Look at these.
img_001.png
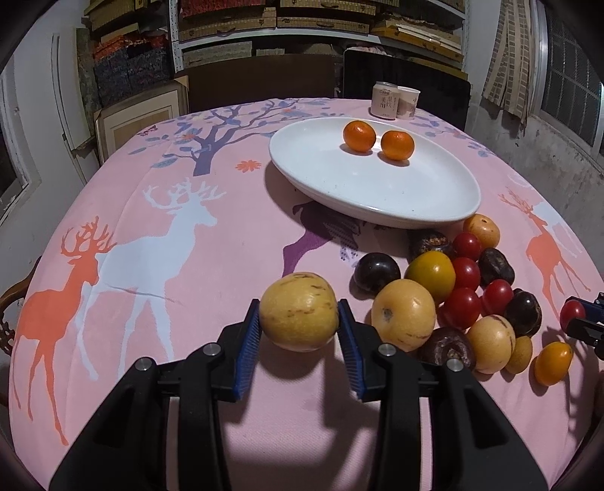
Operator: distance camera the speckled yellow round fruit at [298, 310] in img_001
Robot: 9.1 cm.
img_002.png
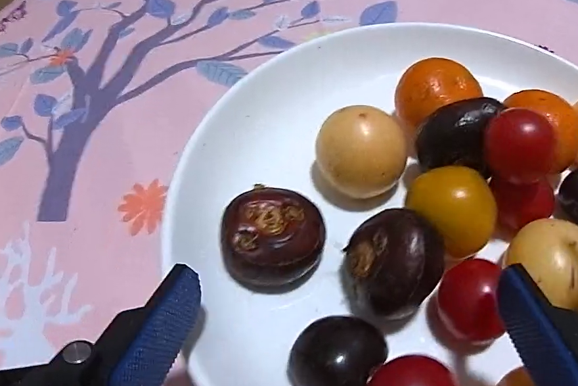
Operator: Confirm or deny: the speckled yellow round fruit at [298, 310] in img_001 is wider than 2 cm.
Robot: Yes.
